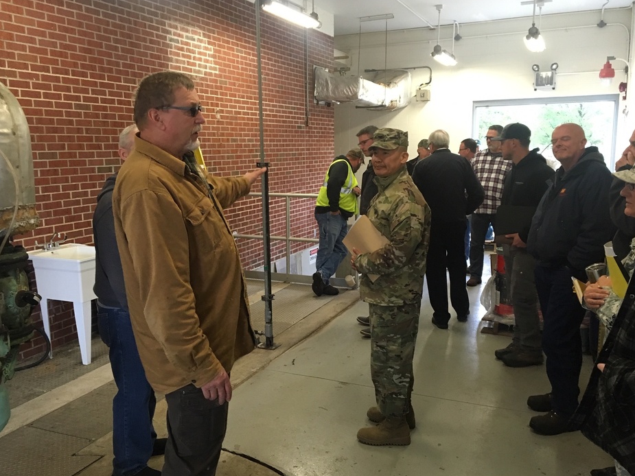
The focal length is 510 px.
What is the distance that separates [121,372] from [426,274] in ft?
9.44

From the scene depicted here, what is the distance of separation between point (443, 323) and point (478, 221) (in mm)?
1880

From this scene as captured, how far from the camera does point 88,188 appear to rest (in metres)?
4.18

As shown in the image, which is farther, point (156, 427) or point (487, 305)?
point (487, 305)

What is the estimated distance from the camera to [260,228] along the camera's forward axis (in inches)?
269

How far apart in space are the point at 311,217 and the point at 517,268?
516 cm

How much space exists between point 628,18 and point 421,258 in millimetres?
7558

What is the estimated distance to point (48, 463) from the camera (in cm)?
243

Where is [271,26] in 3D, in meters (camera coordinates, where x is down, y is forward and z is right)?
(-2.83, 6.86, -0.62)

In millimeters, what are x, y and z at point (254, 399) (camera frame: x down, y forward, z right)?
(979, 3089, -383)

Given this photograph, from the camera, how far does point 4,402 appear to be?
146 cm

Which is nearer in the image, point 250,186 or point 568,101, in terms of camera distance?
point 250,186

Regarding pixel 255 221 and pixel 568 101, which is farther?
pixel 568 101

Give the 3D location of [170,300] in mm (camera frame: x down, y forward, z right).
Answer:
(173, 1422, -410)

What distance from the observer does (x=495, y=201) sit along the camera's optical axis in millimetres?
5602

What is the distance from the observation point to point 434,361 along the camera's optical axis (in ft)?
11.9

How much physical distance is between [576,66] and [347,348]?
6807 mm

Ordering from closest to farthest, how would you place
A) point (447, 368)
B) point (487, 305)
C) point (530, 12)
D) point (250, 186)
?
point (250, 186) < point (447, 368) < point (487, 305) < point (530, 12)

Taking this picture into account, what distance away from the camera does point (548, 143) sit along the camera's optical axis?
340 inches

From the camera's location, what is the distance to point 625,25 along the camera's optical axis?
25.8 feet

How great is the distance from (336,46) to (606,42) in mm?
4559

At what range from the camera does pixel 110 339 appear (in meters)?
2.13

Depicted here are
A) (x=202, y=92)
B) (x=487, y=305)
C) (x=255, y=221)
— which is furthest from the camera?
(x=255, y=221)
